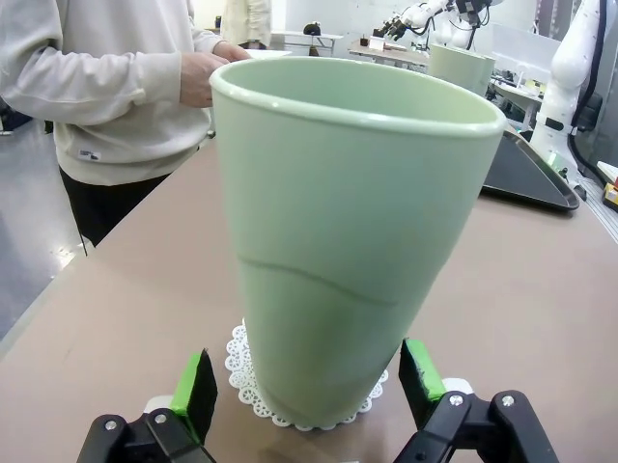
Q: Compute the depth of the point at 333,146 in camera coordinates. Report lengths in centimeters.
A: The depth is 7 centimeters.
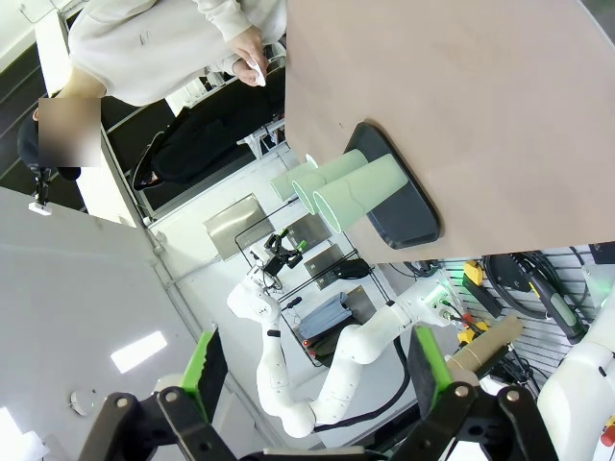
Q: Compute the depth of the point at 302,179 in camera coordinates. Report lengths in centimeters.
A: The depth is 71 centimeters.
